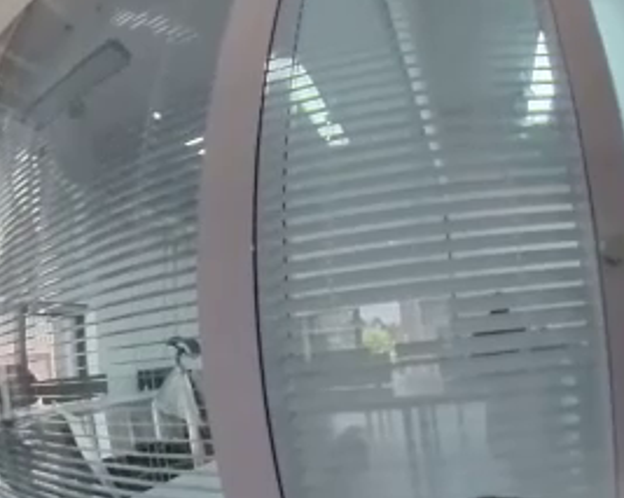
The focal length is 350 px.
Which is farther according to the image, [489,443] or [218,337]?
[218,337]

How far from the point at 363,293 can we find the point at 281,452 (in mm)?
200

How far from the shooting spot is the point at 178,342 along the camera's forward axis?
457mm

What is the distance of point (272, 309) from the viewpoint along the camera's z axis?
41.0 centimetres

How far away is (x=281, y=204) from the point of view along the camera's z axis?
1.433ft

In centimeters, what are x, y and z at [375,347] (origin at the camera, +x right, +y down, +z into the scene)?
(6.1, 10.0, 35.5)

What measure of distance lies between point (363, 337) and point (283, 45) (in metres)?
0.408

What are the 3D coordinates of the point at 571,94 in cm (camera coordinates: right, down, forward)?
(27.0, -19.6, 32.2)

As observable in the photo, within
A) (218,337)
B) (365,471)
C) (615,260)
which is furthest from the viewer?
(218,337)

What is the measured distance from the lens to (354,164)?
0.413 metres

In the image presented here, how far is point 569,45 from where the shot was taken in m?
0.335

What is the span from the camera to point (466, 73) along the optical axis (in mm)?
385

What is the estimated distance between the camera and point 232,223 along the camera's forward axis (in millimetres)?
449

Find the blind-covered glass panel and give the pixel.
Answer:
(424, 274)

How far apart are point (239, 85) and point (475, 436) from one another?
523 mm

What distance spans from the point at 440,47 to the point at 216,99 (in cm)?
29.9

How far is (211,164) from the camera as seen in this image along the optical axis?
0.485 m

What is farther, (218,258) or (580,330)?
(218,258)
